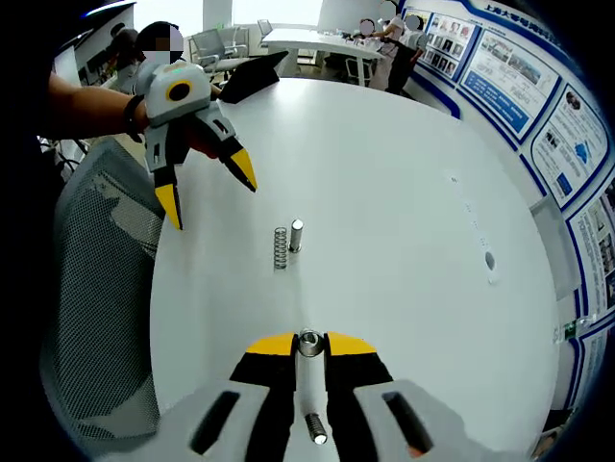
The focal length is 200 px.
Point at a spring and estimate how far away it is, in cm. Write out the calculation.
Location: (281, 259)
Opposite edges: (280, 227), (280, 269)
Apparent span = 269 - 227 = 42 px
True span ≈ 5.5 cm
Distance from the camera = focal length * true span / apparent span = 200 * 5.5 / 42 = 26.2 cm
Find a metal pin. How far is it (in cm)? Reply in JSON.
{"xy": [298, 225], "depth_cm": 20.6}
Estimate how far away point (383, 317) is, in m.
0.229
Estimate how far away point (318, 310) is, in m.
0.225
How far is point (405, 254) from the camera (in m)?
0.274
